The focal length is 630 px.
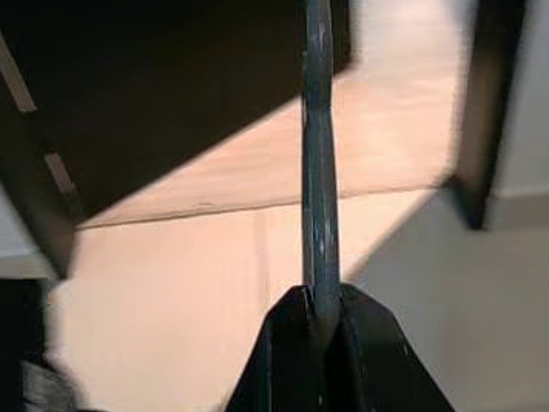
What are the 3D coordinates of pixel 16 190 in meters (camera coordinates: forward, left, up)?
(0.963, 0.400, 0.025)

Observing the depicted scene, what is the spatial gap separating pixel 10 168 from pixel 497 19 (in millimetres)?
728

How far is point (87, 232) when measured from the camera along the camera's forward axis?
1.14 metres

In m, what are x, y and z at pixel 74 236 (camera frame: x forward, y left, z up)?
(1.131, 0.363, -0.055)

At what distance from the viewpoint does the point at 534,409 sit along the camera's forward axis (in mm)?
806

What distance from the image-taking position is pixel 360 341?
8.2cm

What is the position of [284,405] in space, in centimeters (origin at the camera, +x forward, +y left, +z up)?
(7.1, -0.1, -2.3)

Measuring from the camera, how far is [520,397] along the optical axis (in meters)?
0.81

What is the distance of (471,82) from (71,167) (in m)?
0.65

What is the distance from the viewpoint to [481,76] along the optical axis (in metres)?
0.89

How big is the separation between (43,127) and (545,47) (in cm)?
72.5

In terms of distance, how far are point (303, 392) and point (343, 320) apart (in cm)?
1.6

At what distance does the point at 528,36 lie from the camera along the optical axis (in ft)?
2.62

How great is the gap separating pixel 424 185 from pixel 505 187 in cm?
18.0

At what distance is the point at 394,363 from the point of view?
8.0 centimetres

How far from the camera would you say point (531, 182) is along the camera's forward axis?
36.97 inches

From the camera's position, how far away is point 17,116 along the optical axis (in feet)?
3.04
